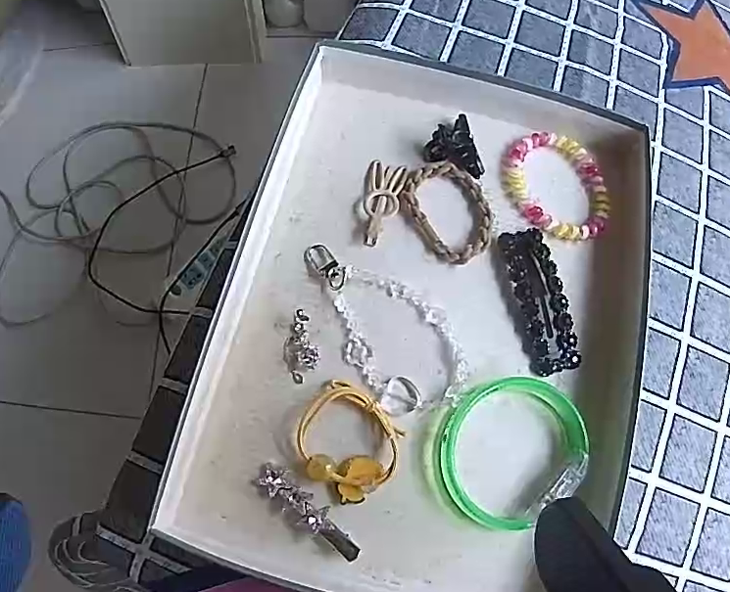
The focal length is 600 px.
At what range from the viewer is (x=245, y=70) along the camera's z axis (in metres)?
1.09

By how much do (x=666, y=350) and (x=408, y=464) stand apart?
0.560 ft

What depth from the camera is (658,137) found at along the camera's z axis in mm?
387

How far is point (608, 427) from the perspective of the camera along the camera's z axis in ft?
0.99

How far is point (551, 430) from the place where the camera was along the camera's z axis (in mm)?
310

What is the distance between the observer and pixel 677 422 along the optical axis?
314 millimetres

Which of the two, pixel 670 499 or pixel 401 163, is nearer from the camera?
pixel 670 499

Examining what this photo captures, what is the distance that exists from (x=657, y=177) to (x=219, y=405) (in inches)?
12.53

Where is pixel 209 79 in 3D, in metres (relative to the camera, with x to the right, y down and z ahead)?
(-0.288, -0.419, 1.079)

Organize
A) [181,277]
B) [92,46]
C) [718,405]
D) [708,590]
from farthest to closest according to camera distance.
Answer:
1. [92,46]
2. [181,277]
3. [718,405]
4. [708,590]

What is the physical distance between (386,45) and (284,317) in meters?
0.20

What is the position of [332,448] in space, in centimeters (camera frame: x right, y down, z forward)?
(-1.6, 7.9, 30.7)

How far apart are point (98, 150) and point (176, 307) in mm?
361

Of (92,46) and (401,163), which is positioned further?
(92,46)

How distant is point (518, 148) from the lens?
0.36 metres

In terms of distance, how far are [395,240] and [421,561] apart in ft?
0.58

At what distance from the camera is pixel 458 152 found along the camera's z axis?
34.8cm

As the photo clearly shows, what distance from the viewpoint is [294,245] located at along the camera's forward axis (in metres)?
0.34

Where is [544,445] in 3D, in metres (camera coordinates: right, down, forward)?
(0.098, 0.078, 0.307)

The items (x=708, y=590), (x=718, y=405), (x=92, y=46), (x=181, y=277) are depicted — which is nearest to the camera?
(x=708, y=590)

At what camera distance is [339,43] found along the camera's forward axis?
13.94 inches

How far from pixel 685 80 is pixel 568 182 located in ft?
0.55

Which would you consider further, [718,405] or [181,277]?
[181,277]
